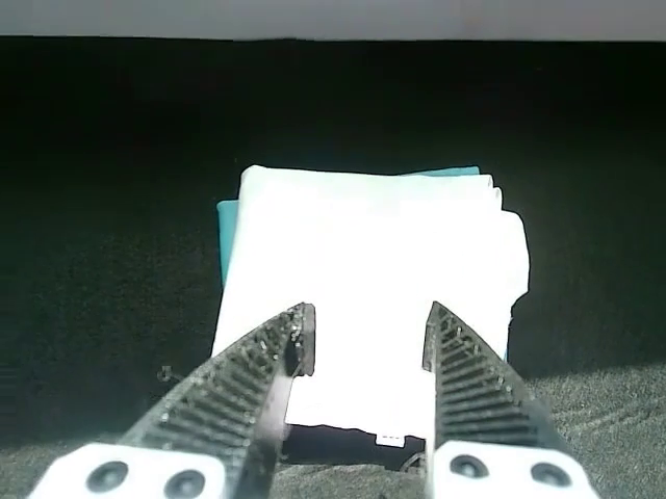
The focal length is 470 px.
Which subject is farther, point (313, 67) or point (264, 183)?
point (313, 67)

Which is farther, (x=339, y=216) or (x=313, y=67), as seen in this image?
(x=313, y=67)

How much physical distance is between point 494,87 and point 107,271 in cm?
31.1

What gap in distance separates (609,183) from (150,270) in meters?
0.332

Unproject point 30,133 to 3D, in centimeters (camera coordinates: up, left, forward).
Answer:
(7.6, 20.5, 32.7)

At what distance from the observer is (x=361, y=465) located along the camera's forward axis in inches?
11.18

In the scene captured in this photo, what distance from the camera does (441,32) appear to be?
376 millimetres

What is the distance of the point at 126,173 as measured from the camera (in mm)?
324

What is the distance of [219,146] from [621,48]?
336 millimetres

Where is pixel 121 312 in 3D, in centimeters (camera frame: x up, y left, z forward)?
(-4.3, 12.9, 29.7)

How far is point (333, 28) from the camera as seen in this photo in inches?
14.25

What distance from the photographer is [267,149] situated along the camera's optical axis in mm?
338

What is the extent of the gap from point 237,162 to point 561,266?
23.7cm

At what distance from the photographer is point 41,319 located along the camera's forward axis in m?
0.291

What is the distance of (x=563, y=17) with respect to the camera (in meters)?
0.368

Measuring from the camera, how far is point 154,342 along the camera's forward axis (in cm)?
29.3

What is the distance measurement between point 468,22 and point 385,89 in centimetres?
8.4

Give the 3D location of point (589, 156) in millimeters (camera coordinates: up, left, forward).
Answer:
(65, -196, 357)

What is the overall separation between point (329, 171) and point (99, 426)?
0.217m

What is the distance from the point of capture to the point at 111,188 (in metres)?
0.320
